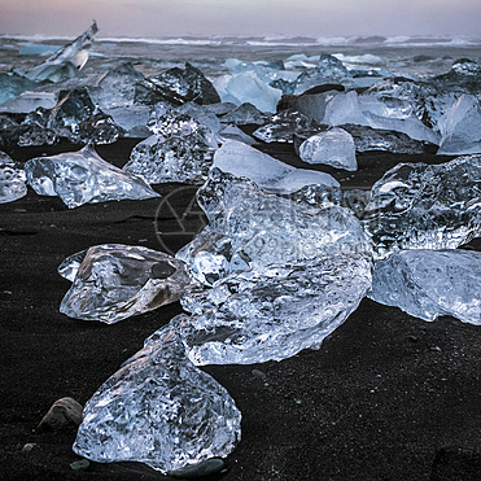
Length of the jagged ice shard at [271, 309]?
Somewhere around 44 centimetres.
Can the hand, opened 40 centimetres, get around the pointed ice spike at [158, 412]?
Yes
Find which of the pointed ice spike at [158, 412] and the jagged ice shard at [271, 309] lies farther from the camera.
Probably the jagged ice shard.
